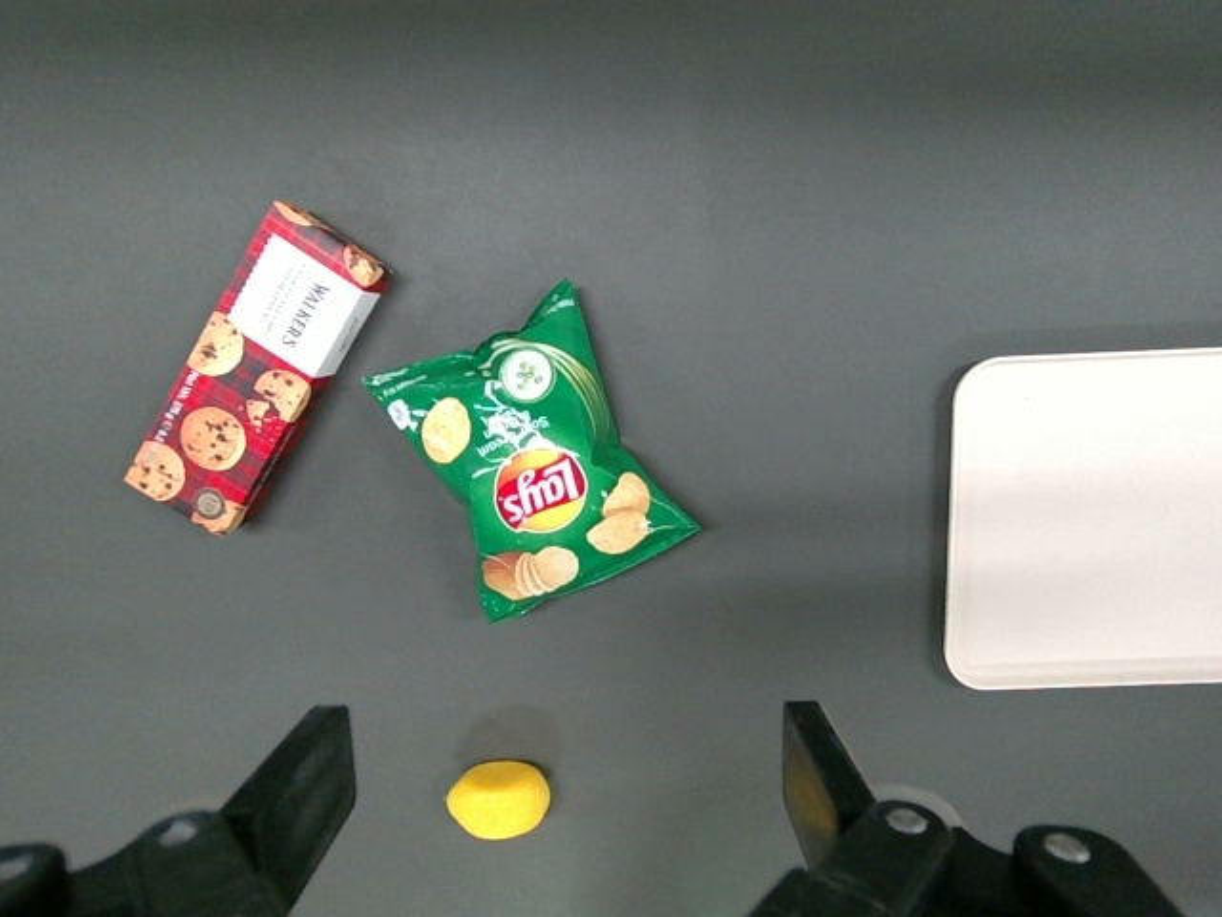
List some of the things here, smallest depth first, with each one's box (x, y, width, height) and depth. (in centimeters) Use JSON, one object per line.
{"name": "red cookie box", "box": [124, 201, 267, 334], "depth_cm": 47.9}
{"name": "green chip bag", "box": [365, 281, 334, 340], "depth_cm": 49.2}
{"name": "white tray", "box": [945, 350, 277, 340], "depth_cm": 55.2}
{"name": "yellow lemon", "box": [447, 760, 103, 81], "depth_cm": 55.6}

